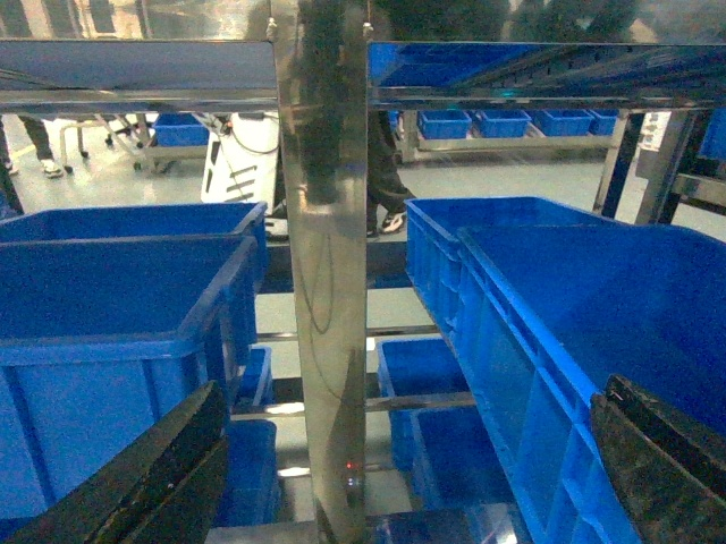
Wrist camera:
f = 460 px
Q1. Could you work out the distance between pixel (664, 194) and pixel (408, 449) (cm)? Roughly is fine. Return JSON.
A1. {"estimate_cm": 79}

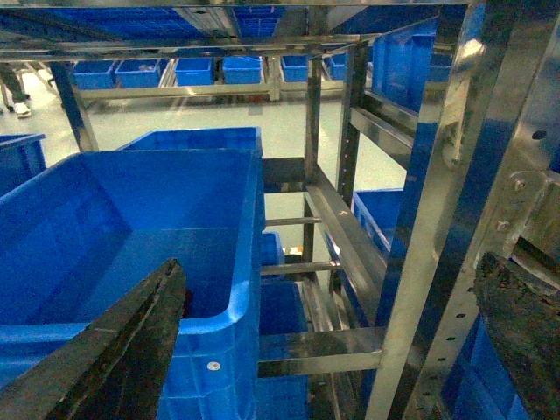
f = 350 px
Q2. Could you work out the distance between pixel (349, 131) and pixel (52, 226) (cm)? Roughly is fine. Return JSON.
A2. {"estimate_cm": 72}

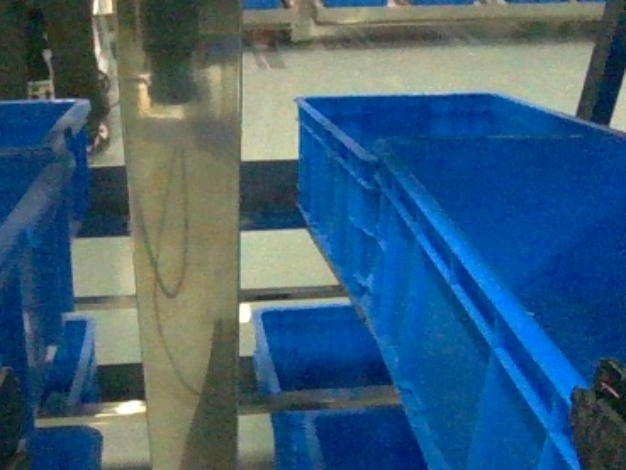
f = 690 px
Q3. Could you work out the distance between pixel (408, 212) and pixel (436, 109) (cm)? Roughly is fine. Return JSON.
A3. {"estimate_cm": 59}

